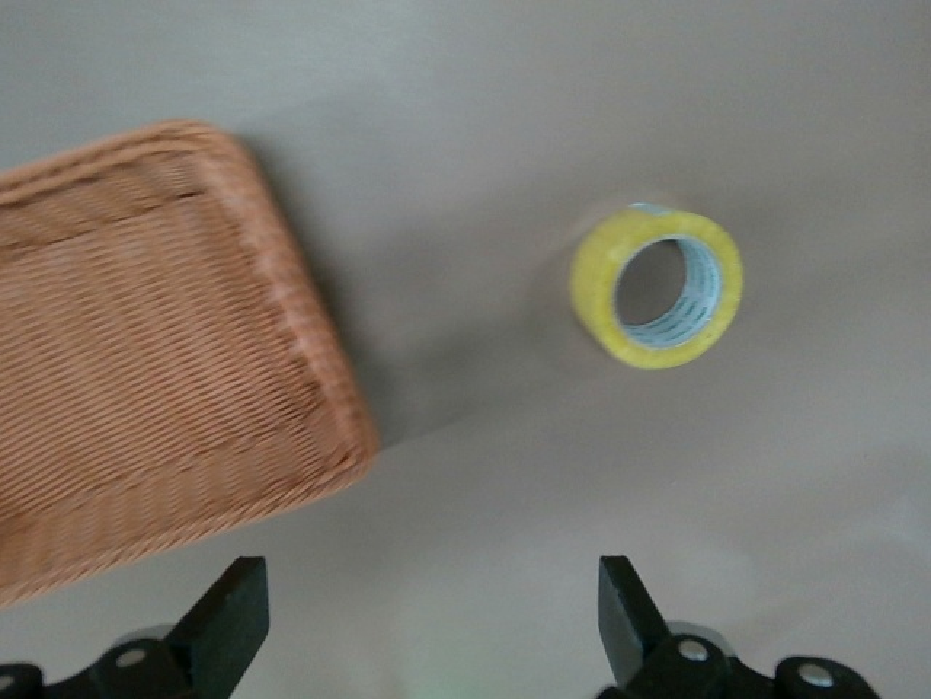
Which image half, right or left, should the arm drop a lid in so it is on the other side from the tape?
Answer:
left
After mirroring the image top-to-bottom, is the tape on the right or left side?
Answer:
right
